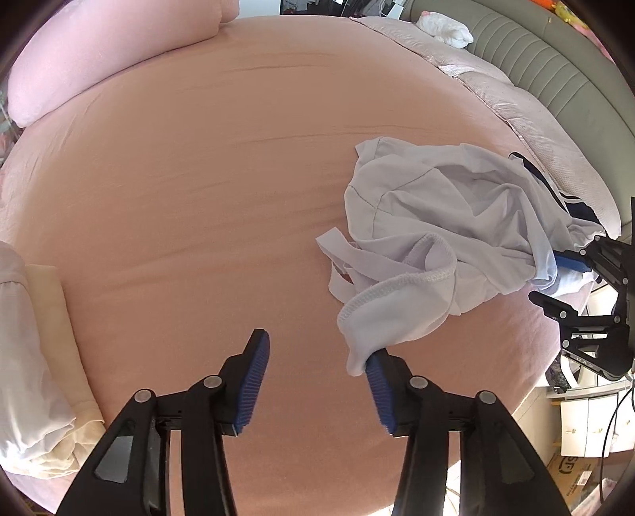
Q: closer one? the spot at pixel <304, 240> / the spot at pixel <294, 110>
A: It looks like the spot at pixel <304, 240> is nearer.
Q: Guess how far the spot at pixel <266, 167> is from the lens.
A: About 9.0 inches.
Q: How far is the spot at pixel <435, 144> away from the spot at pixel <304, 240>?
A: Around 9.9 inches.
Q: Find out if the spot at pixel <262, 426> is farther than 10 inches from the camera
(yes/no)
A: no
